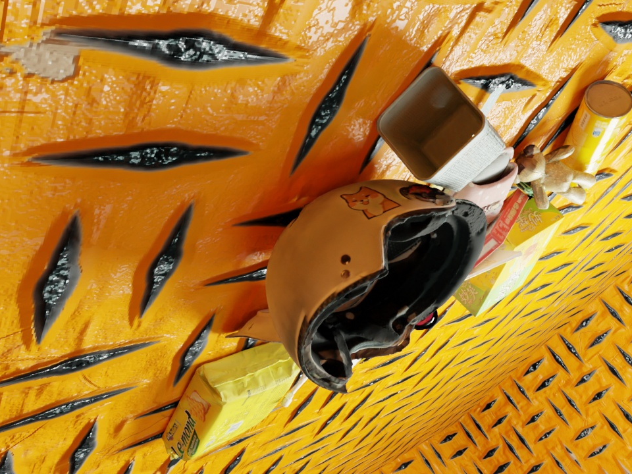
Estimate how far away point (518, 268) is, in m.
1.097
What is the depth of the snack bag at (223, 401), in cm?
92.6
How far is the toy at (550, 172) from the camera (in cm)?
92.0
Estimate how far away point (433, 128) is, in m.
0.595
